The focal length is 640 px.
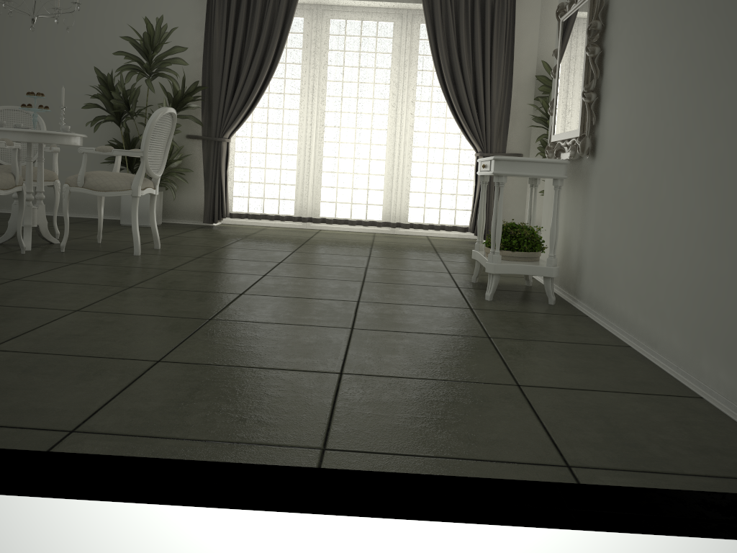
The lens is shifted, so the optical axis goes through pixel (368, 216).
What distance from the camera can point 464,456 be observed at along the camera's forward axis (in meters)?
1.53

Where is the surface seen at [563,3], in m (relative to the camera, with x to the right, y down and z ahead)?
(1.24, -1.35, 4.04)

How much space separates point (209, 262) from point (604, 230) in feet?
8.38

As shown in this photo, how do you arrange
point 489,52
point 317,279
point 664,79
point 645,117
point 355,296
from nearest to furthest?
point 664,79, point 645,117, point 355,296, point 317,279, point 489,52

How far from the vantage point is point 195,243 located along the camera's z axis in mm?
5302

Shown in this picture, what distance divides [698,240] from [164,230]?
5.03m

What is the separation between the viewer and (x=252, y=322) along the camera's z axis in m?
2.74

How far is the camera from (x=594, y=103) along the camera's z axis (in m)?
3.38

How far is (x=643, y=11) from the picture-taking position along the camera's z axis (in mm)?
2855

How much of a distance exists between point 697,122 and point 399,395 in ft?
4.75

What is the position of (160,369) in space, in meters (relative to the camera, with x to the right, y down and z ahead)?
(-0.67, 0.49, 2.04)

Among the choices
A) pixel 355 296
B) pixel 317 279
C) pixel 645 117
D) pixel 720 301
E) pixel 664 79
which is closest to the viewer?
pixel 720 301

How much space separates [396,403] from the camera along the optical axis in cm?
186

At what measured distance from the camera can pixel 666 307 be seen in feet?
8.05

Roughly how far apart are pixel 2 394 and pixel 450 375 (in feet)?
4.43

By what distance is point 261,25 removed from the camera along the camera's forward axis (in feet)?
21.9

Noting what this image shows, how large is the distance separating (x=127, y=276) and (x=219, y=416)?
2.20 metres

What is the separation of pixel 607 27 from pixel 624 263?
128 cm

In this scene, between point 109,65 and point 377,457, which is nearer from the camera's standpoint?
point 377,457

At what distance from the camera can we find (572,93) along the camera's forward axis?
12.1 feet

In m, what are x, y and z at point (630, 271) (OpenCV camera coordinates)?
(1.17, 0.25, 2.82)

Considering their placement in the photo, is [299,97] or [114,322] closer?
[114,322]

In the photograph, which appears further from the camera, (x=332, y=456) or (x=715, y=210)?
(x=715, y=210)
